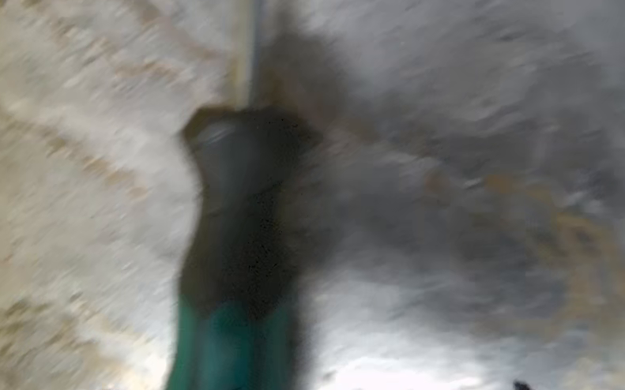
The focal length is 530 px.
> Pixel x=50, y=166 is how far from the camera? Reply in plain English.
The distance between the lens and pixel x=50, y=166 is 156 mm.
> depth from camera for pixel x=321, y=290
Reply in plain English.
From the look of it, pixel x=321, y=290 is 145 mm from the camera.
> From where this photo was taken, how far away is pixel x=295, y=181? Reply in plain English.
The distance between the lens and pixel x=295, y=181 is 141 mm.
> How far off is pixel x=532, y=339 from whoever took this picture? Reply in plain English.
The estimated depth of pixel x=532, y=339 from the camera is 136 mm.
> For this image, determine the depth of pixel x=476, y=120. Reply in plain English.
Pixel x=476, y=120 sits 129 mm from the camera.
> What distance separates pixel x=336, y=339 from the camera? Reply in plain English.
The distance from the camera to pixel x=336, y=339 comes out to 147 mm.
> Pixel x=50, y=166 and pixel x=476, y=120: distance? Reply in plain English.
From pixel x=50, y=166 to pixel x=476, y=120 it is 120 mm.
> how far between pixel x=295, y=181 and pixel x=321, y=290
Reply in plain English.
The distance of pixel x=295, y=181 from pixel x=321, y=290 is about 28 mm.
